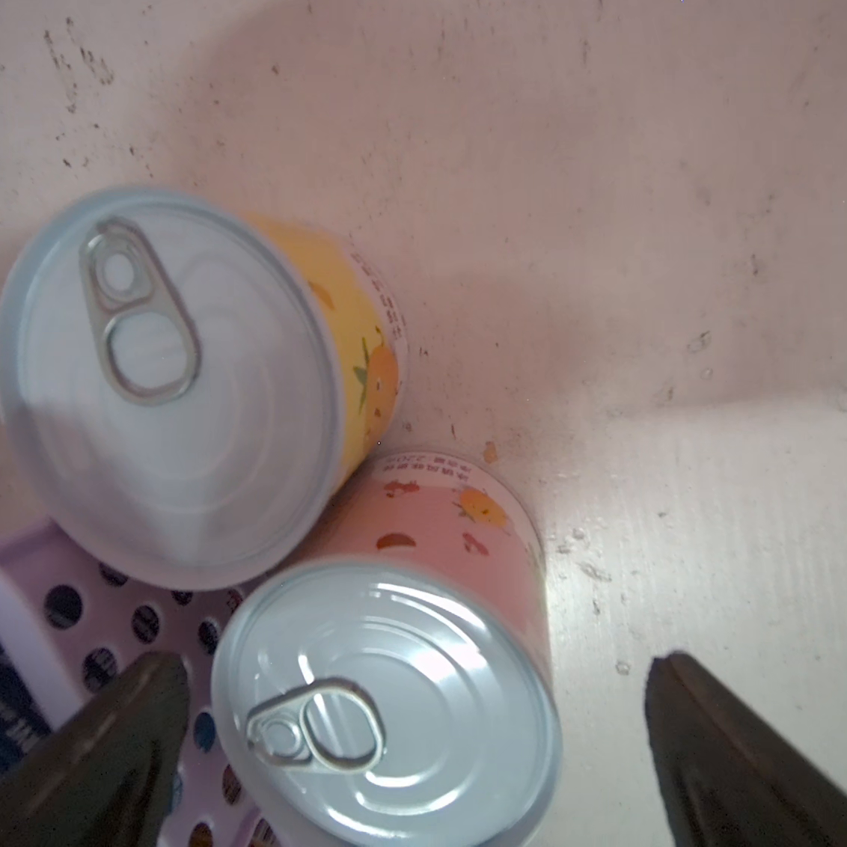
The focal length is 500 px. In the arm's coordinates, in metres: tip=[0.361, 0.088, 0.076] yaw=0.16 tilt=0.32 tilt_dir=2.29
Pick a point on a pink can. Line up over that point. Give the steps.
Pink can: at (382, 710)
Where the gripper would land: (434, 655)
Error right in the image ≈ -0.011 m
Error up in the image ≈ -0.014 m
Image right, in the arm's axes = (cos(yaw), sin(yaw)) = (cos(0.16), sin(0.16)) = (0.987, 0.159)
Image up, in the arm's axes = (-sin(yaw), cos(yaw)) = (-0.159, 0.987)
Move = error right · image right + error up · image up = -0.011 · (0.987, 0.159) + (-0.014) · (-0.159, 0.987) = (-0.009, -0.016) m
New position = tip + move = (0.361, 0.088) + (-0.009, -0.016) = (0.352, 0.072) m
Distance to move = √((-0.009)² + (-0.016)²) = 0.018 m
Lined up before the move (within 0.02 m)? 0.018 < 0.02, so yes
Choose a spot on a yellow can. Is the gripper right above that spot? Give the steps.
Yellow can: at (165, 384)
Where the gripper would land: (434, 655)
Error right in the image ≈ -0.056 m
Error up in the image ≈ 0.051 m
Image right, in the arm's axes = (cos(yaw), sin(yaw)) = (cos(0.16), sin(0.16)) = (0.987, 0.159)
Image up, in the arm's axes = (-sin(yaw), cos(yaw)) = (-0.159, 0.987)
Move = error right · image right + error up · image up = -0.056 · (0.987, 0.159) + 0.051 · (-0.159, 0.987) = (-0.063, 0.041) m
New position = tip + move = (0.361, 0.088) + (-0.063, 0.041) = (0.298, 0.129) m
Distance to move = √((-0.063)² + 0.041²) = 0.075 m
Lined up (within 0.02 m)? 0.075 ≥ 0.02, so no
